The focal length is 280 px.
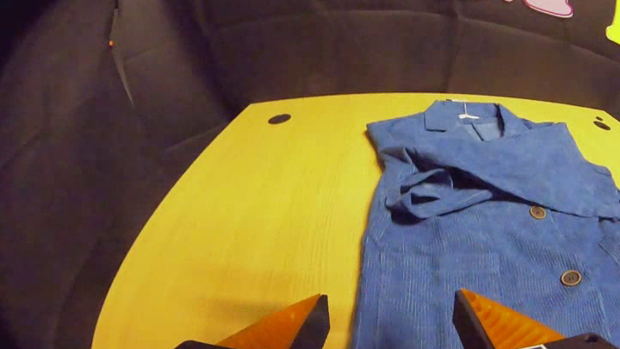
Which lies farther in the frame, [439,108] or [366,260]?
[439,108]

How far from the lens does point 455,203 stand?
0.27 meters

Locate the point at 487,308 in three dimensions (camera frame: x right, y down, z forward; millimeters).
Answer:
(79, 70, 93)

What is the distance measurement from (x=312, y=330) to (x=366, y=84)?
2.164ft

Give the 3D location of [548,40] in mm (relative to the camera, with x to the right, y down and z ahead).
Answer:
(542, -419, 417)

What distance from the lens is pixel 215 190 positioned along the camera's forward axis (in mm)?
445

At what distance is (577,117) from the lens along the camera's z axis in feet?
1.44

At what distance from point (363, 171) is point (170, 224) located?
31.7 centimetres

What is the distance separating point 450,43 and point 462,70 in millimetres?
86

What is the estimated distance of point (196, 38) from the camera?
2.085 feet

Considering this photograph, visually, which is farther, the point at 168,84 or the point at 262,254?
the point at 168,84

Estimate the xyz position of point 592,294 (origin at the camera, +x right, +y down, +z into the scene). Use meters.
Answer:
(0.240, 0.116, 0.121)

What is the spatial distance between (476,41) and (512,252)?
574 millimetres

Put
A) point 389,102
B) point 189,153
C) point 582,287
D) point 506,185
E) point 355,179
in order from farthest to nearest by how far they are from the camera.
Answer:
point 189,153 > point 389,102 > point 355,179 > point 506,185 > point 582,287

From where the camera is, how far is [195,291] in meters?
0.28

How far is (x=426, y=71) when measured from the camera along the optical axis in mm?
594

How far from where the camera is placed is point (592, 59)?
0.38 metres

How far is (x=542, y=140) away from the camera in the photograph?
0.34 meters

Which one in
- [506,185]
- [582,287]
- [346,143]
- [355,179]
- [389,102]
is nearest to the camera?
[582,287]

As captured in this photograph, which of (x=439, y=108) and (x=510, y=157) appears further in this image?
(x=439, y=108)

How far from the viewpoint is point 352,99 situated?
26.25 inches

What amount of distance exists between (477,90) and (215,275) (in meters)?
0.72
